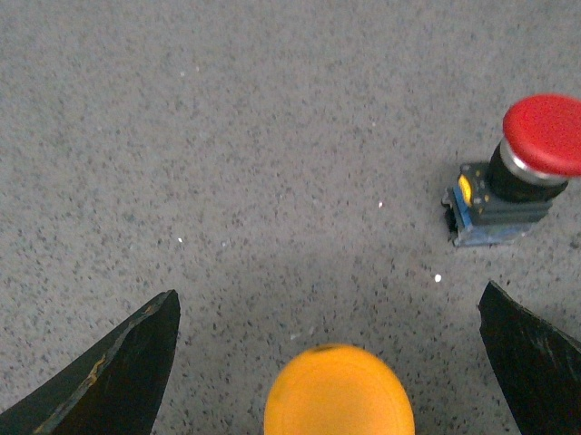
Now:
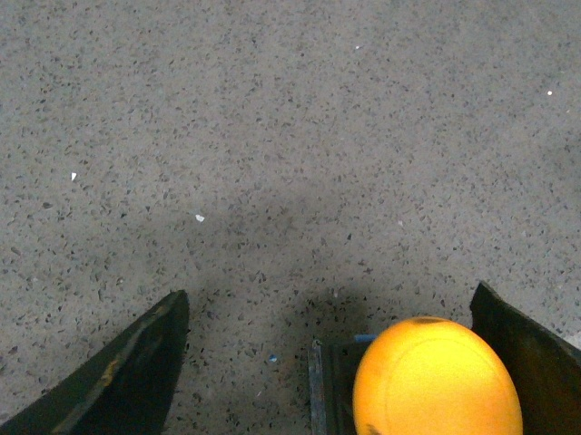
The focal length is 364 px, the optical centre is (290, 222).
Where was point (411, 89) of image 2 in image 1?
out of view
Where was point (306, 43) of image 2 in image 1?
out of view
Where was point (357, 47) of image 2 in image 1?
out of view
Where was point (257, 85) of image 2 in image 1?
out of view
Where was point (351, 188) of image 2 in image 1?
out of view
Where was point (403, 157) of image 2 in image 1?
out of view
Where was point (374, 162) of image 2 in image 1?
out of view
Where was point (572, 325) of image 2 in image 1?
out of view
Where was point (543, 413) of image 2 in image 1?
on the gripper
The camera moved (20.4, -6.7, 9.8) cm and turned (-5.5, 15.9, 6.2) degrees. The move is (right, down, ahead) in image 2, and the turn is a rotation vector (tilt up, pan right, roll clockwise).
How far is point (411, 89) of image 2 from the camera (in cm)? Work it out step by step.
Same point in image 1: out of view, so can't triangulate
Depth by eye: about 21.9 cm
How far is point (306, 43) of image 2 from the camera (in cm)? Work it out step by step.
Same point in image 1: out of view, so can't triangulate
Depth by eye: about 22.0 cm
